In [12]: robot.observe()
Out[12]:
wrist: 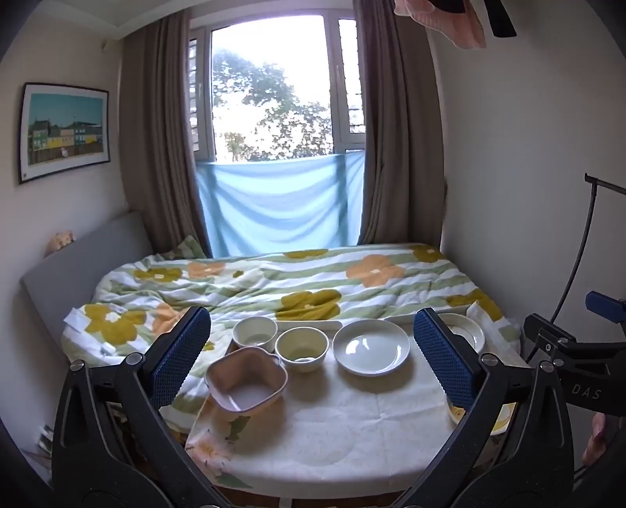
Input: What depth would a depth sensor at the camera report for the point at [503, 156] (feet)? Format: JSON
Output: {"value_ft": 2.8}
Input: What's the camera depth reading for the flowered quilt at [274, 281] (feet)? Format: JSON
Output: {"value_ft": 4.1}
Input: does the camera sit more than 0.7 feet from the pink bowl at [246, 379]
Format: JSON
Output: {"value": true}
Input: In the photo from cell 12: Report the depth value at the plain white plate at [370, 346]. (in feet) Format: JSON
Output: {"value_ft": 1.8}
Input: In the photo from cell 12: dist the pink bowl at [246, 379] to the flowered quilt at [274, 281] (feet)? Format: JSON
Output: {"value_ft": 2.5}
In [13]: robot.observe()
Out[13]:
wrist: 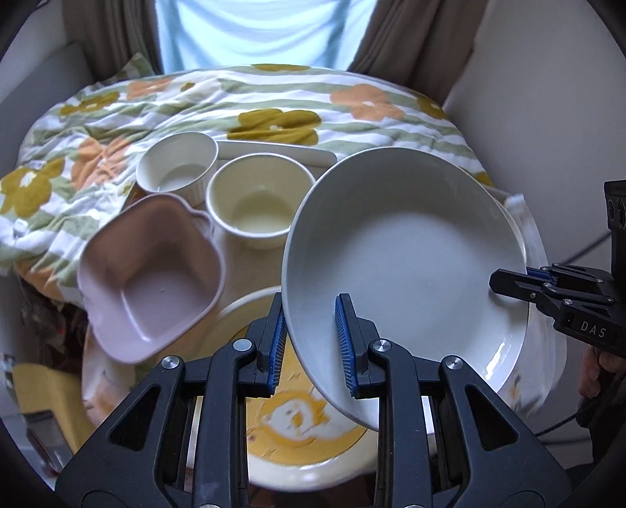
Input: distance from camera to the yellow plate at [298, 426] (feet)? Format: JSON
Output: {"value_ft": 0.6}
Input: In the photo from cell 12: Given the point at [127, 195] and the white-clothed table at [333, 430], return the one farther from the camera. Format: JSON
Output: {"value": "point at [127, 195]"}
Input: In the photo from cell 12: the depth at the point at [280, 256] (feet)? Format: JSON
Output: {"value_ft": 4.8}
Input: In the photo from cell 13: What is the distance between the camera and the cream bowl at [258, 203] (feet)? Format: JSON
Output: {"value_ft": 1.0}
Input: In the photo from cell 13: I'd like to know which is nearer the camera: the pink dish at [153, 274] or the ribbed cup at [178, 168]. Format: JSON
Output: {"value": "pink dish"}
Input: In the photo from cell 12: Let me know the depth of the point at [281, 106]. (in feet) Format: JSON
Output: {"value_ft": 5.0}
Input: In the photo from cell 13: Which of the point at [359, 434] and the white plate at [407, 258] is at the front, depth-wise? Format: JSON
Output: {"value": "white plate at [407, 258]"}
